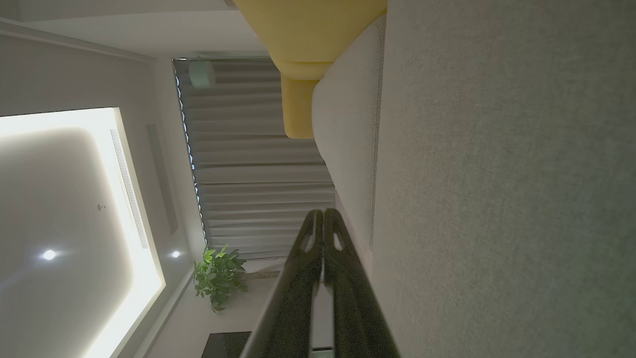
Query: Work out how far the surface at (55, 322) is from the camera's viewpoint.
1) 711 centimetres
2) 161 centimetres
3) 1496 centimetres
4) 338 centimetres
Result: 2
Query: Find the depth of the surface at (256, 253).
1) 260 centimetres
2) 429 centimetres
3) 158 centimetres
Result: 2
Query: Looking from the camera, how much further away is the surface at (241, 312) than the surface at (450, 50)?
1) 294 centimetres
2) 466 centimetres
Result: 1
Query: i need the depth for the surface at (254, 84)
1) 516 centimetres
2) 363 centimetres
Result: 2
